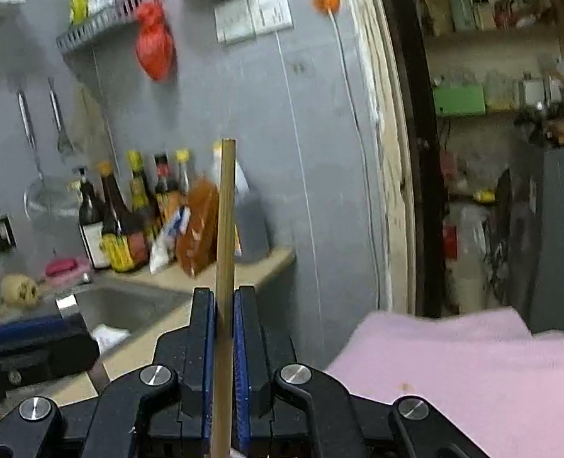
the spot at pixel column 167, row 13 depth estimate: 78 cm.
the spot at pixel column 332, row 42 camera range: 66 cm.
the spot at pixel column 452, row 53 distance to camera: 168 cm.
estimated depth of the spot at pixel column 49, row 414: 6 cm.
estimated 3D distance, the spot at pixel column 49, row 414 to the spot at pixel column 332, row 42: 72 cm.
